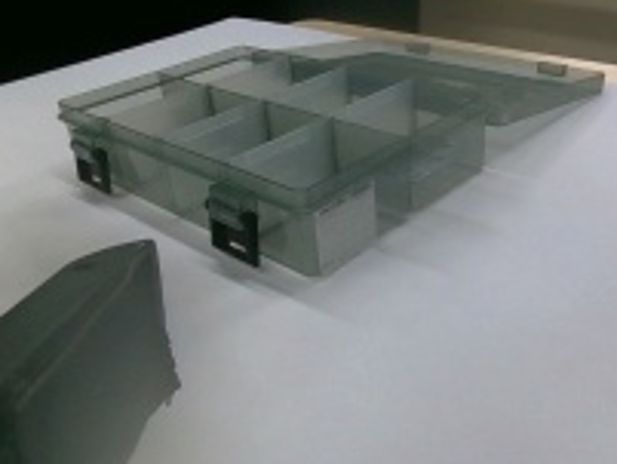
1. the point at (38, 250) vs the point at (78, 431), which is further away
The point at (38, 250)
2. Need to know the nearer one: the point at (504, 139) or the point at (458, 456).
The point at (458, 456)
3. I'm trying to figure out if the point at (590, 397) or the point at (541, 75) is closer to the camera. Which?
The point at (590, 397)
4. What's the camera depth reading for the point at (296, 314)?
25.6 centimetres
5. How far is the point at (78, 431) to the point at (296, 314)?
18.4 centimetres
